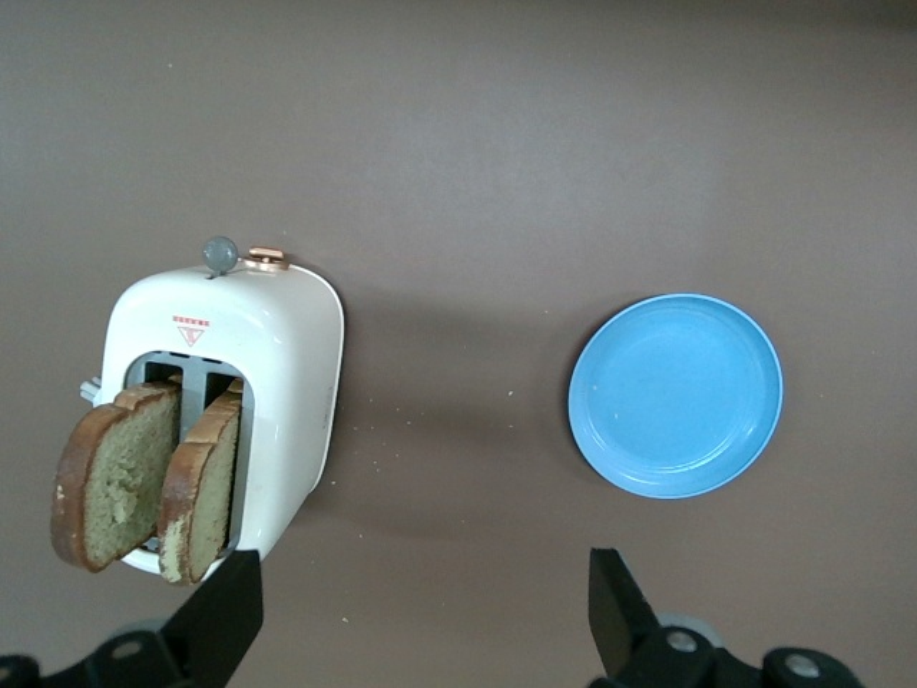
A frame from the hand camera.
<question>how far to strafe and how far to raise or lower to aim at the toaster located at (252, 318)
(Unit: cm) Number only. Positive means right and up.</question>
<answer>(-12.7, 6.5)</answer>
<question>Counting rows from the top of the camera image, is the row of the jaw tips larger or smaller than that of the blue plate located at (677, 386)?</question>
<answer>Larger.</answer>
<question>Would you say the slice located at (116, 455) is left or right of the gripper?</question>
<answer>left</answer>
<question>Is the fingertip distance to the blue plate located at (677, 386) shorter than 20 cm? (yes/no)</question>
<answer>No.</answer>
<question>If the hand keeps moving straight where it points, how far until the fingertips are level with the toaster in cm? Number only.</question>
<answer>20.2</answer>
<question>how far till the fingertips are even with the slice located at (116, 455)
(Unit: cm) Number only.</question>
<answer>16.3</answer>
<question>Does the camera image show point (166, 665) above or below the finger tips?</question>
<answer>Below.</answer>
